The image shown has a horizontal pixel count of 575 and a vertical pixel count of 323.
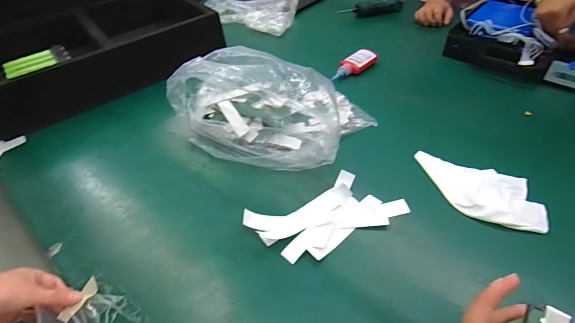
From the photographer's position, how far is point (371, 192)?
52.4cm

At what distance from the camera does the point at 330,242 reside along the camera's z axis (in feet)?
1.507

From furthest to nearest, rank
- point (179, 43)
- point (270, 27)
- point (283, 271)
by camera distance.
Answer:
point (270, 27)
point (179, 43)
point (283, 271)

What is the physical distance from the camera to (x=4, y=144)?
686mm

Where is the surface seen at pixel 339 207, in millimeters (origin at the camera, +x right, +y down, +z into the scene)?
(81, 72, 504)

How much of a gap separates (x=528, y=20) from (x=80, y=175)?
0.998 m

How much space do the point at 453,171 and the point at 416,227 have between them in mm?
128

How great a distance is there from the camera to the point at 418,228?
0.478m

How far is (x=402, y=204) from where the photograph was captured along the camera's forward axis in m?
0.501

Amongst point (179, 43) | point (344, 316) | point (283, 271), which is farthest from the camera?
point (179, 43)

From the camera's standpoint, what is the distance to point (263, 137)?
594mm

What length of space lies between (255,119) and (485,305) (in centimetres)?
47.1

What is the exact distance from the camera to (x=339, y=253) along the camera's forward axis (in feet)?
1.483

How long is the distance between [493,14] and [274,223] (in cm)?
82.0

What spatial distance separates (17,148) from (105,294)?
449 mm

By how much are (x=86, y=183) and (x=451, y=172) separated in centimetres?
64.1

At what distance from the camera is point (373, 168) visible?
568mm

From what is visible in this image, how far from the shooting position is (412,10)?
38.12 inches

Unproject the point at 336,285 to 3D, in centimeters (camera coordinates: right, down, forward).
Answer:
(6.5, 16.3, 42.1)

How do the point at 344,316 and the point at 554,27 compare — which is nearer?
the point at 344,316

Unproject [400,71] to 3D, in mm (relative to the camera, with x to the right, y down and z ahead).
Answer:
(332, -266, 946)

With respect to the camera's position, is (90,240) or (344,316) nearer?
(344,316)

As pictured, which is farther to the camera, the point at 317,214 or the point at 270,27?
the point at 270,27
